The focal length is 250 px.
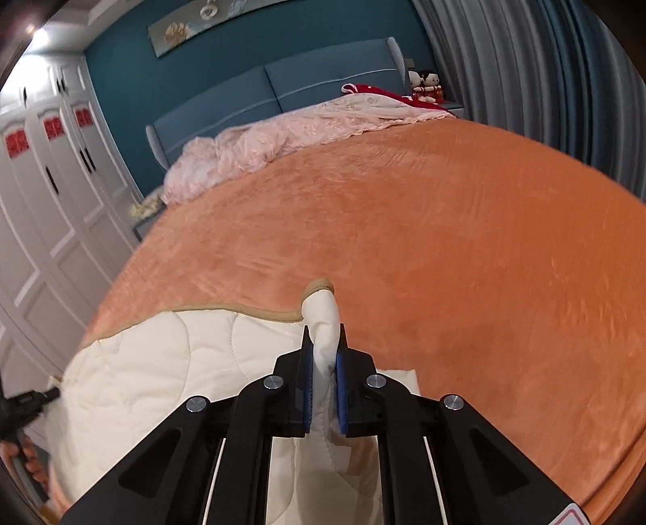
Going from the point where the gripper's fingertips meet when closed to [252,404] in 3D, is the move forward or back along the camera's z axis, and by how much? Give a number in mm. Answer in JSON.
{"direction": "back", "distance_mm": 64}

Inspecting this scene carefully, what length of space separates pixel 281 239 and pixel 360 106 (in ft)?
3.605

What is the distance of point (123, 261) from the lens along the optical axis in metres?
1.388

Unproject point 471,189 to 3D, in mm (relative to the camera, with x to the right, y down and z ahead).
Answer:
(323, -180, 461)

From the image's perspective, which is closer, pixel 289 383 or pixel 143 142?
pixel 289 383

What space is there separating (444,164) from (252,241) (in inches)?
21.56

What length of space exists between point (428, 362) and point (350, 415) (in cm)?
20.6

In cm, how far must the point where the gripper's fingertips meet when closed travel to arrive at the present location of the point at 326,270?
27.5

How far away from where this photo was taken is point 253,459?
0.045 m

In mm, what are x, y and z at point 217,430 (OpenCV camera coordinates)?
(-33, 49, 61)

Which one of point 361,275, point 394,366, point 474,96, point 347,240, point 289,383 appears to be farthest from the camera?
point 474,96

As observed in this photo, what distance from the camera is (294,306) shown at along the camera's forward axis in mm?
363

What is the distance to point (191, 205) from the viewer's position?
109.7cm

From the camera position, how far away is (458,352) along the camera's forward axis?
23.2 cm

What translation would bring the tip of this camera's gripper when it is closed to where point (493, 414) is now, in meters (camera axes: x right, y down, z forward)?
(0.159, 0.100, 0.039)

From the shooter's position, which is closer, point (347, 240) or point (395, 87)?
point (347, 240)

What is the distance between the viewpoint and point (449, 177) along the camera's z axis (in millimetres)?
527

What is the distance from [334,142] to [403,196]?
0.782 m

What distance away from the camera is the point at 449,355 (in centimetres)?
23.4

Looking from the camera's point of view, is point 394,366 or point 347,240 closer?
point 394,366

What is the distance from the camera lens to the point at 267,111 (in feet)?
4.646

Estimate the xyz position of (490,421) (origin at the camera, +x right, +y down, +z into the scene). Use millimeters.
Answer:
(156, 141, 164)

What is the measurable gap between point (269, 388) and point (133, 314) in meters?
0.646

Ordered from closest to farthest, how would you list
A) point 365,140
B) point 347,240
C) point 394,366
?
1. point 394,366
2. point 347,240
3. point 365,140

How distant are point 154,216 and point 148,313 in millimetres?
1451

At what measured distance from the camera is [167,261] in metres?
0.674

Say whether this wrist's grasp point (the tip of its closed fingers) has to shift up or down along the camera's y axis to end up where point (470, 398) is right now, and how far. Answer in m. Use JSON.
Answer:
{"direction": "down", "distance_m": 0.087}
